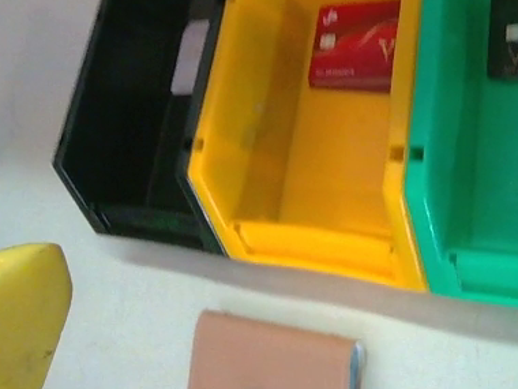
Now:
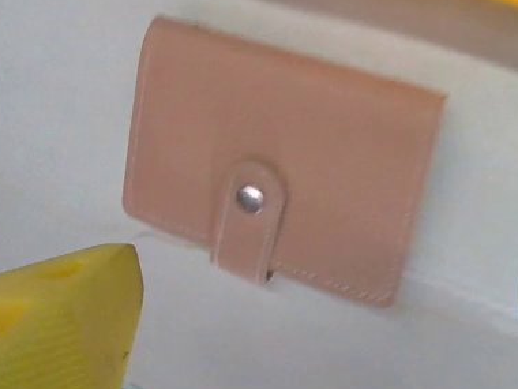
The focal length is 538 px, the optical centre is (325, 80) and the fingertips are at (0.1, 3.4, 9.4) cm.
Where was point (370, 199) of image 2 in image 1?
out of view
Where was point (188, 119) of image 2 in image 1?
[219, 372]
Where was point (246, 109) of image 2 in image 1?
[249, 361]
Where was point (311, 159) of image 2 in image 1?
out of view
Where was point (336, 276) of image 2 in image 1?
out of view
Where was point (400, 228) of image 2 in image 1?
out of view
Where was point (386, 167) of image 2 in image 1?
out of view
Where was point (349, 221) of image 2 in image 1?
out of view
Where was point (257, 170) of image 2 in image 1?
out of view
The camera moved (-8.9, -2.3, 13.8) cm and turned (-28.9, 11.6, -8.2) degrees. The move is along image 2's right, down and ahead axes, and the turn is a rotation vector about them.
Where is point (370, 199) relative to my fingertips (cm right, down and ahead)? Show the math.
In image 1: out of view, so can't triangulate
Depth ≈ 17.2 cm
Right of the camera = (x - centre x) * depth / focal length = (370 - 325) * 17.2 / 538 = 1.4 cm
Down from the camera = (y - centre y) * depth / focal length = (199 - 80) * 17.2 / 538 = 3.8 cm
Offset = (right, down, depth) - fingertips = (1.4, 3.8, 17.2) - (0.1, 3.4, 9.4) = (1.3, 0.4, 7.8) cm
If I closed now, would that point be between the fingertips? no
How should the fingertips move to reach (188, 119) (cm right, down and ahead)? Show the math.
In image 1: (219, 372)
Lens distortion: small
Corrected for the turn = (219, 372) rotated by (28.9, -11.6, 8.2) degrees = (98, 60)
Parallax in x = 98 - 188 = -90 px
Pixels from centre = 98 - 325 = -227 px
Depth = (focal length * move right - pixels from centre * move ahead) / parallax = (538 * (-8.9) - (-227) * 13.8) / (-90) = (-4788.2 - (-3132.6)) / (-90) = -1655.6 / (-90) = 18.4 cm
Right of the camera = (x - centre x) * depth / focal length = (188 - 325) * 18.4 / 538 = -4.7 cm
Down from the camera = (y - centre y) * depth / focal length = (119 - 80) * 18.4 / 538 = 1.3 cm
Offset = (right, down, depth) - fingertips = (-4.7, 1.3, 18.4) - (0.1, 3.4, 9.4) = (-4.8, -2.1, 9.0) cm
If I closed now, would that point be between the fingertips? no
